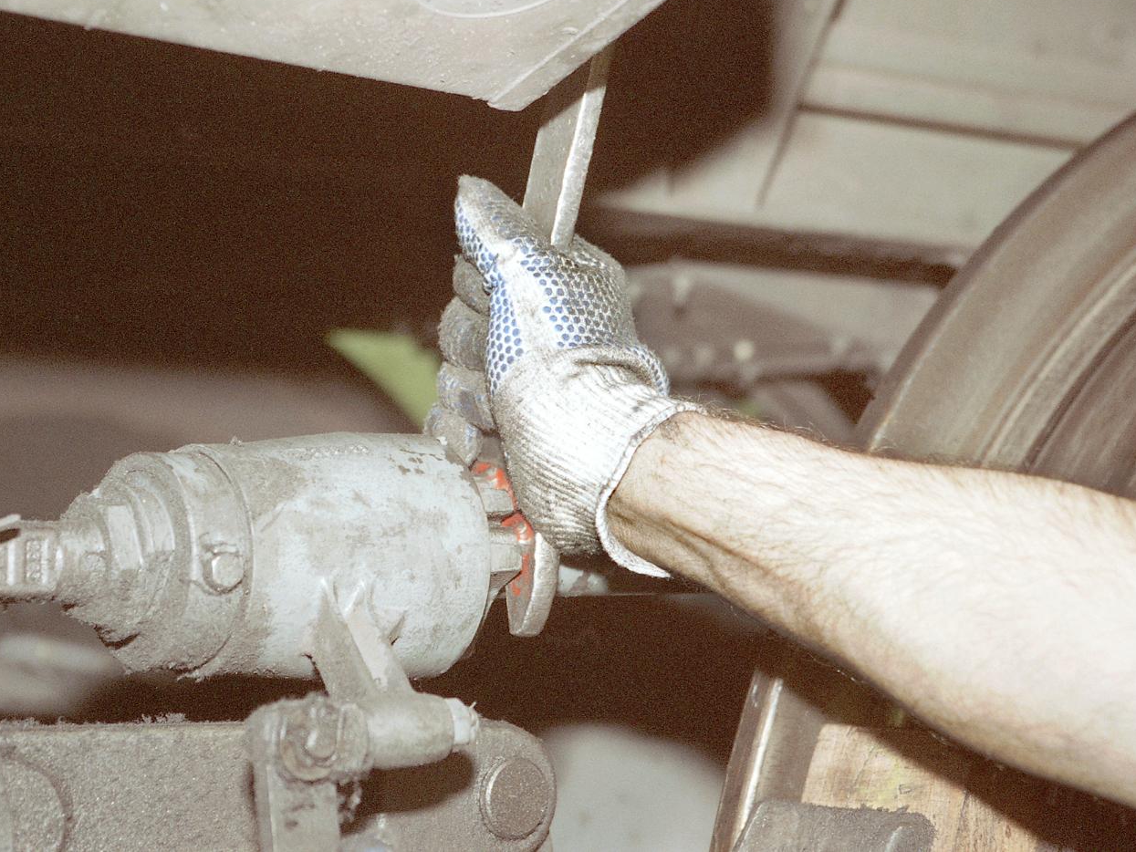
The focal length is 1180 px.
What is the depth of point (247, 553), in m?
0.71
